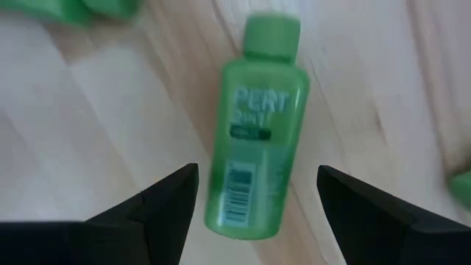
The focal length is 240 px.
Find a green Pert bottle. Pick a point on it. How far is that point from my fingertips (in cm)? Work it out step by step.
Where the fingertips would meet: at (259, 174), depth ~ 10.9 cm
Green Pert bottle: at (266, 85), depth ~ 9.0 cm
Forward = object depth - fingertip depth = 9.0 - 10.9 = -1.9 cm
Right of the fingertips ~ 0.1 cm
Down from the fingertips ~ -3.7 cm
Distance = sqrt(forward**2 + right**2 + down**2) = sqrt((-1.9)**2 + 0.1**2 + (-3.7)**2) = 4.2 cm
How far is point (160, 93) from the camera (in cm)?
12.0
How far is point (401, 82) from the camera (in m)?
0.12
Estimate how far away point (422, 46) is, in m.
0.11
